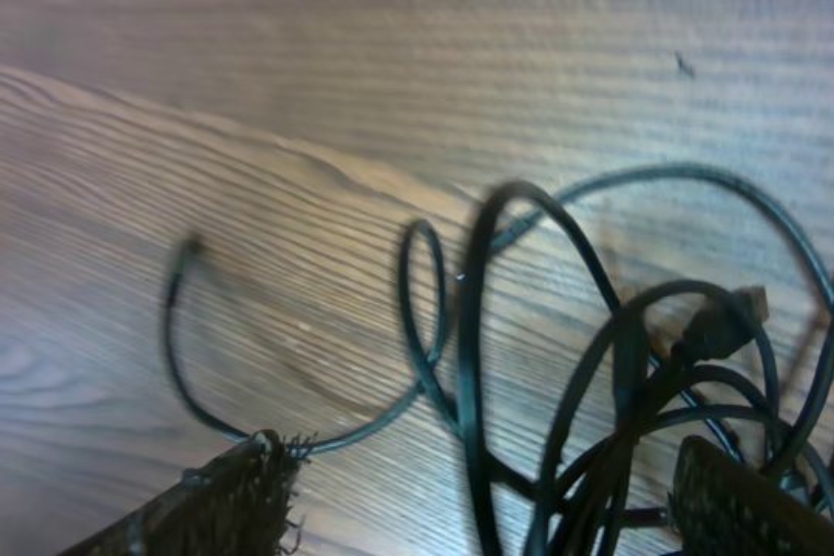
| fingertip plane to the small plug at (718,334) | 9 cm. |
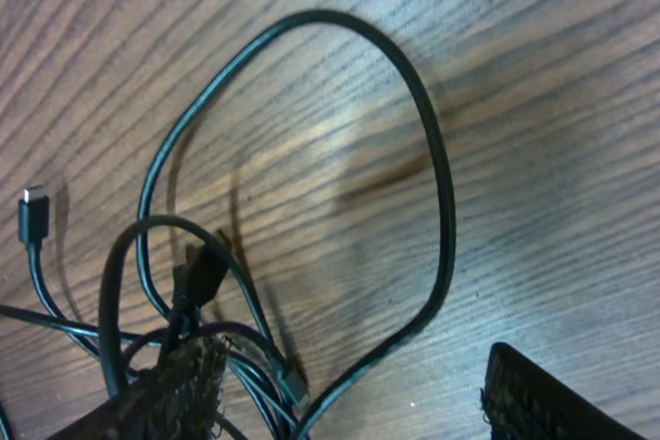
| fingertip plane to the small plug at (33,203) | 11 cm. |
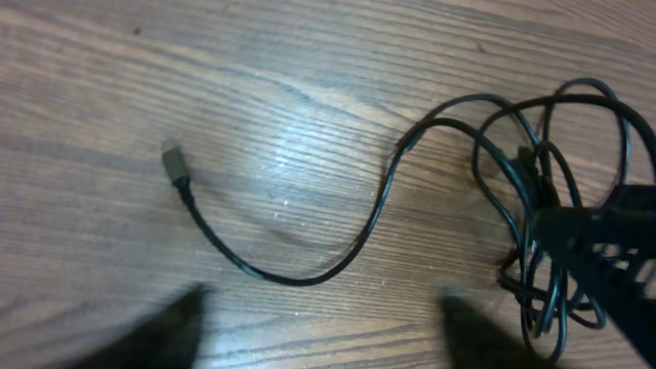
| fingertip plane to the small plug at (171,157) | 12 cm. |
